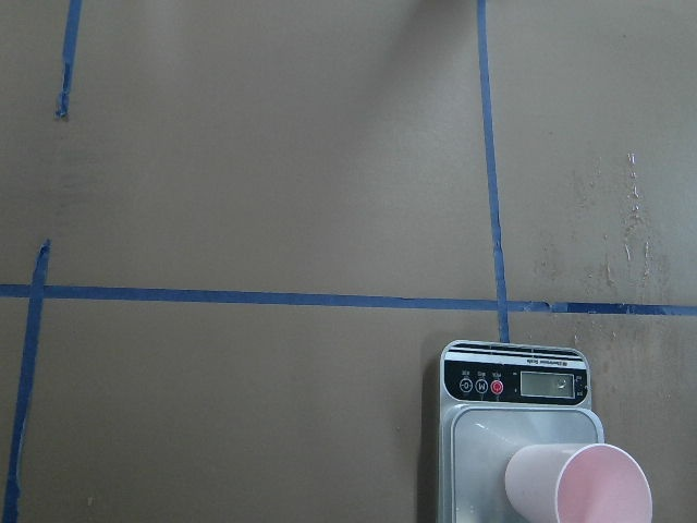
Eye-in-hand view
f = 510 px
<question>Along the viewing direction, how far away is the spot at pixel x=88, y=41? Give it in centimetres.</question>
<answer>44.3 cm</answer>
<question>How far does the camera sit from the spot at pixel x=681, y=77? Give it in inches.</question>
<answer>23.7 in</answer>
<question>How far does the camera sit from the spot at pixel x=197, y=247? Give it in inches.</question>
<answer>16.9 in</answer>
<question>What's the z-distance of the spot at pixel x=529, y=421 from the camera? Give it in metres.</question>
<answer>0.435 m</answer>
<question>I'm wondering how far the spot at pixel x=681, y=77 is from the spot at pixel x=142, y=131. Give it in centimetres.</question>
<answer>60.8 cm</answer>
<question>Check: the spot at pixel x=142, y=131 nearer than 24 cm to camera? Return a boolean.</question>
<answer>false</answer>
